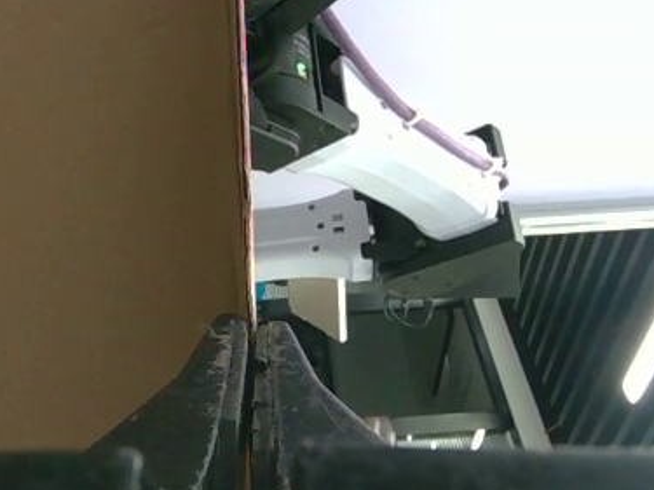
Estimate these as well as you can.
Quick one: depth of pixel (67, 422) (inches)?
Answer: 7.4 in
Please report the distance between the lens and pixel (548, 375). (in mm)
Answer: 3982 mm
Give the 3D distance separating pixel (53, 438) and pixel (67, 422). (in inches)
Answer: 0.2 in
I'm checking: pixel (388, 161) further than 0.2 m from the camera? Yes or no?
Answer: yes
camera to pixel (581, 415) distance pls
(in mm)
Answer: 3836 mm
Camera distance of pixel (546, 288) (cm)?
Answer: 392.9 cm
